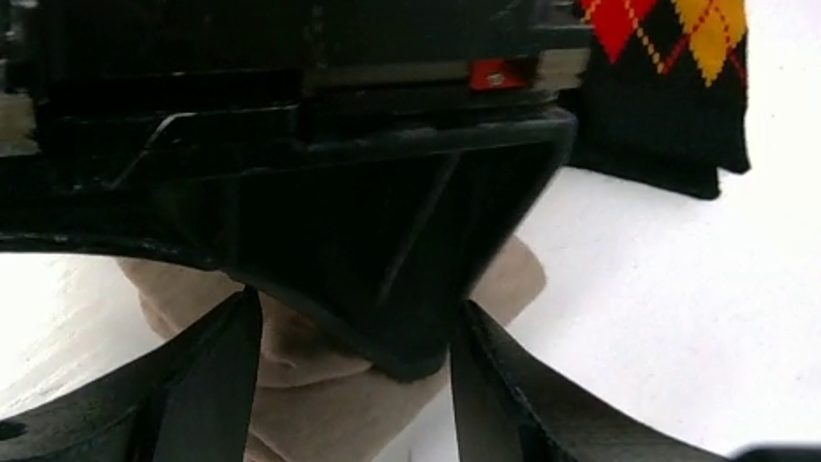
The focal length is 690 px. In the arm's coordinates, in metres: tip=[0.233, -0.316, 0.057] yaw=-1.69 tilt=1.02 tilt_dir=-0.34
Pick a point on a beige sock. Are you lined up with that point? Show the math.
Beige sock: pixel (326, 411)
Spot straight below the gripper: (354, 312)
Gap right in the image: about -0.002 m
Gap up in the image: about -0.022 m
Image right, in the arm's axes = (cos(yaw), sin(yaw)) = (cos(-1.69), sin(-1.69)) = (-0.119, -0.993)
Image up, in the arm's axes = (-sin(yaw), cos(yaw)) = (0.993, -0.119)
Move = gap right * image right + gap up * image up = -0.002 * (-0.119, -0.993) + (-0.022) * (0.993, -0.119) = (-0.022, 0.005) m
New position = tip + move = (0.233, -0.316) + (-0.022, 0.005) = (0.211, -0.311) m
Length of the move = sqrt((-0.022)^2 + 0.005^2) = 0.023 m
Lined up (within 0.02 m)? 0.023 >= 0.02, so no
